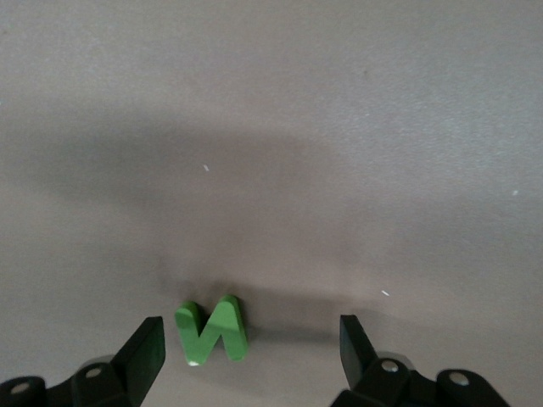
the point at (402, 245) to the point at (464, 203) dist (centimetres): 3.3
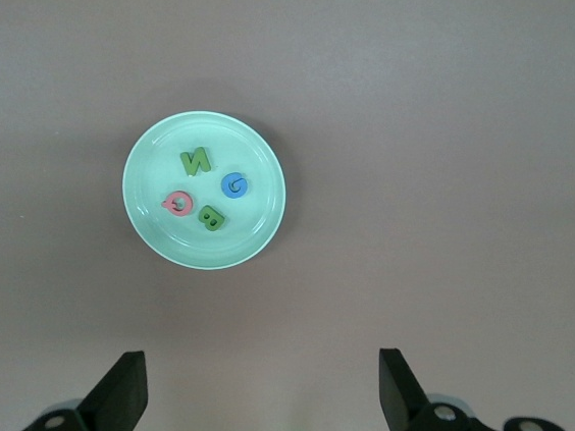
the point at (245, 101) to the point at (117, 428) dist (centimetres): 40.5
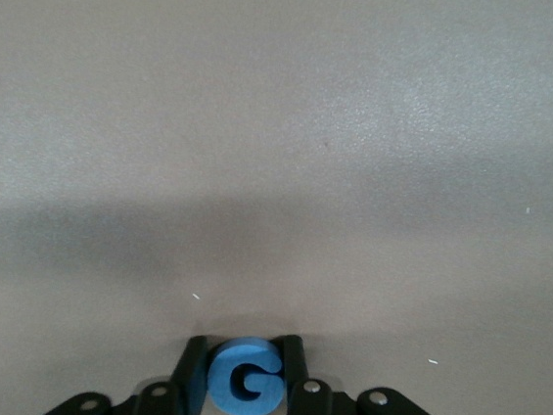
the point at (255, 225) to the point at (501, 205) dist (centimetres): 9.9
